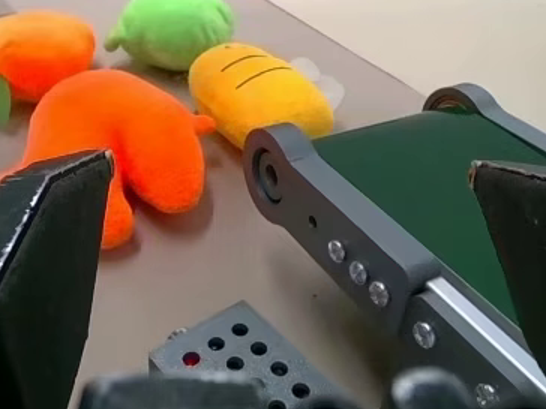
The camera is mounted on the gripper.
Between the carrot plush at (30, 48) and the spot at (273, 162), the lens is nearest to the spot at (273, 162).
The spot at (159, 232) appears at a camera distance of 0.284 metres.
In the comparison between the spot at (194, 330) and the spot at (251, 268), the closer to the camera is the spot at (194, 330).
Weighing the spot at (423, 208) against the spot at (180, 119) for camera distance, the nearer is the spot at (423, 208).
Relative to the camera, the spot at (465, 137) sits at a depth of 0.266 metres.
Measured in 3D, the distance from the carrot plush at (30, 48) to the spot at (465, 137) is 0.256 metres.
